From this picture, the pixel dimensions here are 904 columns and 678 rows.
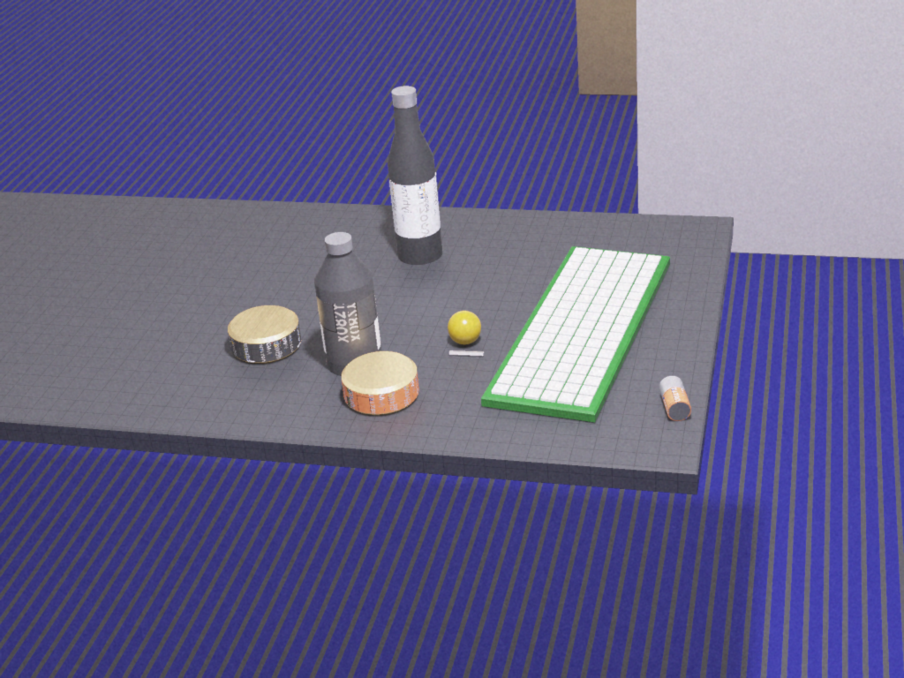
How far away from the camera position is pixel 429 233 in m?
1.867

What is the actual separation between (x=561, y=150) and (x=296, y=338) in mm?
2772

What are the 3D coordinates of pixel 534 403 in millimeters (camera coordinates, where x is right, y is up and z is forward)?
(90, -70, 1571)

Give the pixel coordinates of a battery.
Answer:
(674, 398)

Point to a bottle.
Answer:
[345,305]

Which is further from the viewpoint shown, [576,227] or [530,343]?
[576,227]

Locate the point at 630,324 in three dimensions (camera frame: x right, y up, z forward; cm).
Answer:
(21.0, 1.7, 169.3)

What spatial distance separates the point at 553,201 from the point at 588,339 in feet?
8.049

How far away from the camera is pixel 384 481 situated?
119.73 inches

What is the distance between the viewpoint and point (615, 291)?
5.756 ft

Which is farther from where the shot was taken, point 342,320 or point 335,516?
point 335,516

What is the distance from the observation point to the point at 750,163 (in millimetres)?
3613

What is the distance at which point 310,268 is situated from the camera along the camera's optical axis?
6.234ft

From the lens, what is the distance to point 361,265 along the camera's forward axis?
1625 mm

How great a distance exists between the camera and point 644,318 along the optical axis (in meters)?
1.723

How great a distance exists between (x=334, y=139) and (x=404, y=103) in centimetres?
284.3

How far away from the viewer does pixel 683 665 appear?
2.524m

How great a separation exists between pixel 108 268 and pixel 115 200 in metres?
0.214

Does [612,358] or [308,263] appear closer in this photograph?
[612,358]
